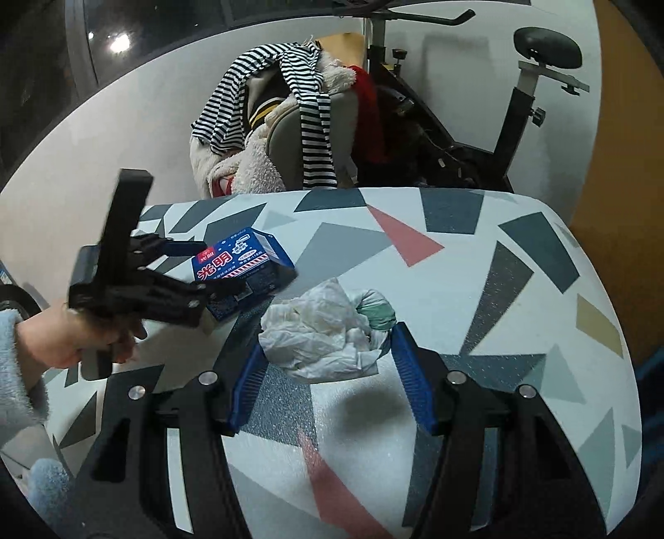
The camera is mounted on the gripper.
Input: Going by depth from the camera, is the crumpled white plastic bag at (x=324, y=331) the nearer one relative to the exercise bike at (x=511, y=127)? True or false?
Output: True.
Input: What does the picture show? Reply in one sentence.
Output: It shows a gripper holding a crumpled white item over a patterned table, with a blue box, a hand holding a black device, and a clothes-covered chair and exercise bike nearby.
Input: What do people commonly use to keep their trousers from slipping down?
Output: A belt
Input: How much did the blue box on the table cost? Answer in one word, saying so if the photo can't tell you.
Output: Unknown
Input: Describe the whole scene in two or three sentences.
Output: A black gripper with blue pads holds a crumpled white bundle above a table patterned with angular coloured shapes. A blue box lies on the table, and a hand on the left holds a black device. Behind the table are a chair piled with clothes and an exercise bike.
